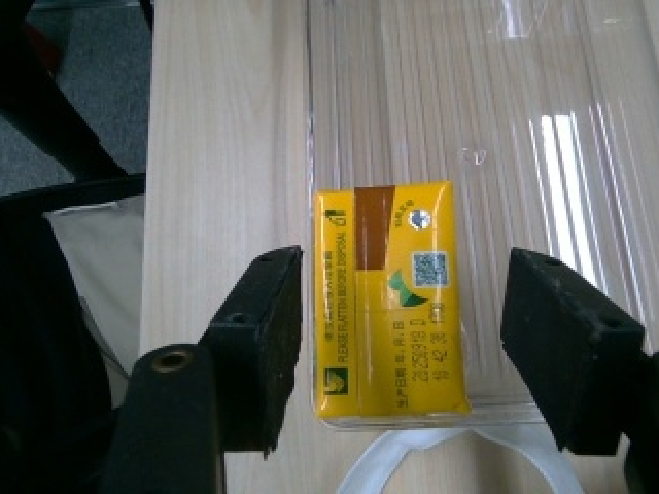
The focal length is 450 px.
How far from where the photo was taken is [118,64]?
42.42 inches

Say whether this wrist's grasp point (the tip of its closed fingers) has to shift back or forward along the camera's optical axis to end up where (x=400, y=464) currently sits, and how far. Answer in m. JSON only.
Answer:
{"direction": "forward", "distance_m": 0.102}

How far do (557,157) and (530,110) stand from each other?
0.105 ft

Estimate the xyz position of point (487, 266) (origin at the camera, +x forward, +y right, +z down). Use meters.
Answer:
(0.229, 0.083, 0.010)

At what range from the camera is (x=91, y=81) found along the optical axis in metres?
1.077

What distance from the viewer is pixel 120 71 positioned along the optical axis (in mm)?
1072

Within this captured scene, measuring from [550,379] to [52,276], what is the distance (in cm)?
36.7

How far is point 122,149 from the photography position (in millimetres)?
1022

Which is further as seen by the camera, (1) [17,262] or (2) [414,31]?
(1) [17,262]

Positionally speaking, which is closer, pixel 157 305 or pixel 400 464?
pixel 400 464

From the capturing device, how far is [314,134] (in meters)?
0.263

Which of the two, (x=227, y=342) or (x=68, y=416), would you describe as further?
(x=68, y=416)

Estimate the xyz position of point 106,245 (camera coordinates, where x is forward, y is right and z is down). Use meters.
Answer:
(0.359, -0.172, -0.001)

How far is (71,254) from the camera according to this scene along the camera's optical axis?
1.179ft

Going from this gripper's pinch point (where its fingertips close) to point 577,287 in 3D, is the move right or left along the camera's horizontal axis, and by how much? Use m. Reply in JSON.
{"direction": "right", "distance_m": 0.027}

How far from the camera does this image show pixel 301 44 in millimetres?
280

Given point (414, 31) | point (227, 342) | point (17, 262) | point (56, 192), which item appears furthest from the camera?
point (56, 192)

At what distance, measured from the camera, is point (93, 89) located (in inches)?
42.17

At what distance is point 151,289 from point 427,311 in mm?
185

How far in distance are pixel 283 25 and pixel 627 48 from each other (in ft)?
0.679

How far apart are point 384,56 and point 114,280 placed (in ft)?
0.835

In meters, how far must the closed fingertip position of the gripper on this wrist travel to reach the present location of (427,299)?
0.013

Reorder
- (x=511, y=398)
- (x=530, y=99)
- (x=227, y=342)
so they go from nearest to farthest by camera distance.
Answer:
(x=227, y=342)
(x=511, y=398)
(x=530, y=99)

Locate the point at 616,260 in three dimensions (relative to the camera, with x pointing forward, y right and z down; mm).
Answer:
(219, 148, 7)

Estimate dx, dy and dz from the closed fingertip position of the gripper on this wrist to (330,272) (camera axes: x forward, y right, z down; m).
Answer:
(0.011, -0.016, 0.001)

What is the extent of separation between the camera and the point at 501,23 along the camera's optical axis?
0.263 metres

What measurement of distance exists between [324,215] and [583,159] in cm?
18.0
